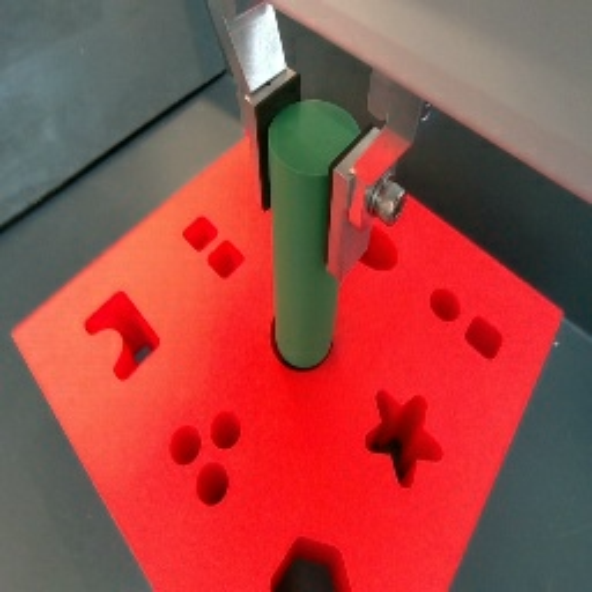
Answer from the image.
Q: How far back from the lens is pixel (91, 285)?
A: around 21.7 cm
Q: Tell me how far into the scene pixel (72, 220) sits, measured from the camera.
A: around 30.8 cm
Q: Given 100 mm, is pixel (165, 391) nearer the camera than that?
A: no
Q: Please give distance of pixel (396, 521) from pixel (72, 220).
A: around 30.4 cm
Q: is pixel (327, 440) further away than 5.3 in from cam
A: yes
